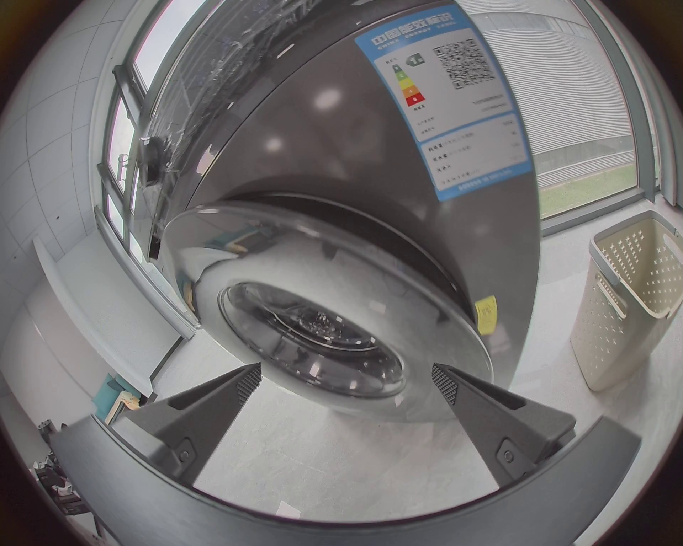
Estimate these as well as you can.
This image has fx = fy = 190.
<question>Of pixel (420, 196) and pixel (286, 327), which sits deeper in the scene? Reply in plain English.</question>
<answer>It's pixel (286, 327).</answer>
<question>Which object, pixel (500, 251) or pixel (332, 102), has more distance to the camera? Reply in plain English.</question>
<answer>pixel (500, 251)</answer>
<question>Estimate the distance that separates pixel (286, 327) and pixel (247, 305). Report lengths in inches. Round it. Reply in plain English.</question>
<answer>I'd say 5 inches.</answer>
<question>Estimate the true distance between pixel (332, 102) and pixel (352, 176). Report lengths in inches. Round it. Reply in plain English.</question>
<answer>They're about 2 inches apart.</answer>
